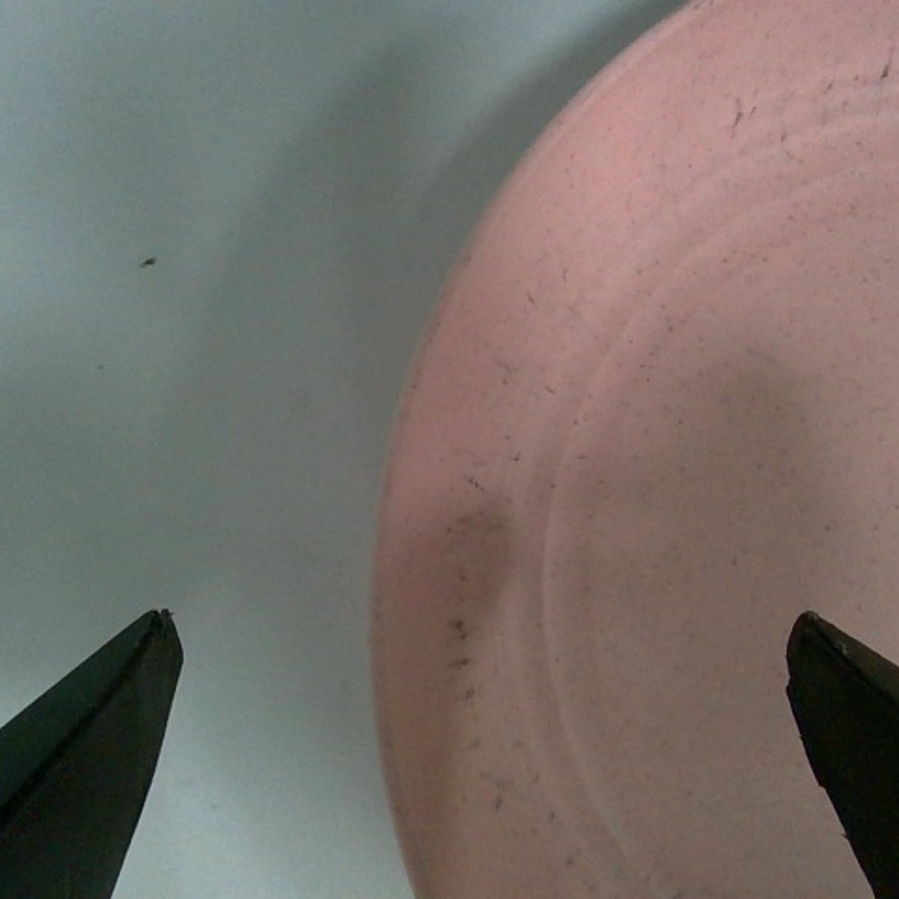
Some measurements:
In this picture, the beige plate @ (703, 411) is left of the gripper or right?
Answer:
Right.
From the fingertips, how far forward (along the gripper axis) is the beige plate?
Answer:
4.4 cm.
